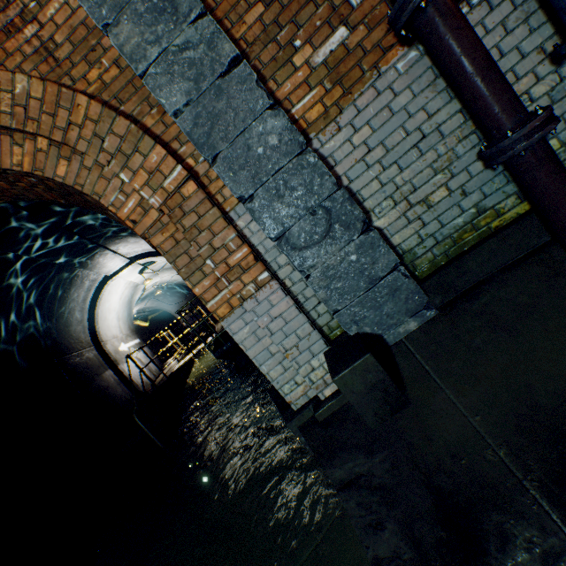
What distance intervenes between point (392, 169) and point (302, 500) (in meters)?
2.75

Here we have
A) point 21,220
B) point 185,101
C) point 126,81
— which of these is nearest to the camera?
point 185,101

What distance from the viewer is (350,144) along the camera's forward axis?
2.22 meters

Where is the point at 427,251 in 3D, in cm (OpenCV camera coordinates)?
(118, -26, 232)

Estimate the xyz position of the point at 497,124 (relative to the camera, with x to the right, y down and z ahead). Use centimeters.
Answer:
(129, -95, 170)

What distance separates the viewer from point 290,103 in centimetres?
221

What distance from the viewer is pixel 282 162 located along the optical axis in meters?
2.12

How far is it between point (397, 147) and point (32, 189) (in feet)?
11.1

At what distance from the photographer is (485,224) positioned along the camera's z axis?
220 cm

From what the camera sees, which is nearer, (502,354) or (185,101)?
(502,354)

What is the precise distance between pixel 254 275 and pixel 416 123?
168cm

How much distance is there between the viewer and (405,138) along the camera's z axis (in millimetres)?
2143

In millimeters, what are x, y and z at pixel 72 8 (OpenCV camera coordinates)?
(-1643, -2140, 2205)

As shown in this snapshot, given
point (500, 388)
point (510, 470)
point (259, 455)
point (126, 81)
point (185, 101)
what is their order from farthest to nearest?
point (259, 455) → point (126, 81) → point (185, 101) → point (500, 388) → point (510, 470)

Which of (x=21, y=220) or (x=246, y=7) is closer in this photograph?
(x=246, y=7)

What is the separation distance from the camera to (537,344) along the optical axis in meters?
1.71

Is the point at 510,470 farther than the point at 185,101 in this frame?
No

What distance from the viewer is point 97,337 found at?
917 centimetres

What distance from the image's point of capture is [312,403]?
8.34ft

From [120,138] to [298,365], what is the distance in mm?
2316

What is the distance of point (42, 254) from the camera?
562 cm

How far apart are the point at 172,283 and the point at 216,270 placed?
52.9 feet

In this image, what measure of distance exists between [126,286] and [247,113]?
471 inches
